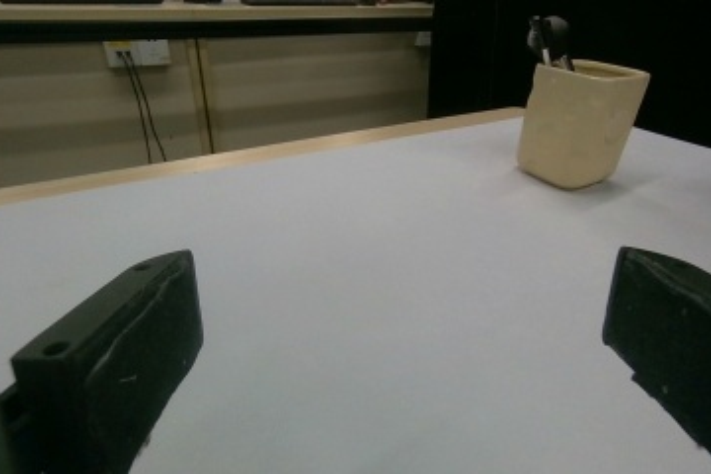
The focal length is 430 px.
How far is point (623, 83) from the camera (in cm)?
37.0
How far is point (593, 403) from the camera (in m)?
0.212
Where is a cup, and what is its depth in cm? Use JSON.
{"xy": [583, 123], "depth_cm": 38.6}
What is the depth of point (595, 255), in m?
0.326
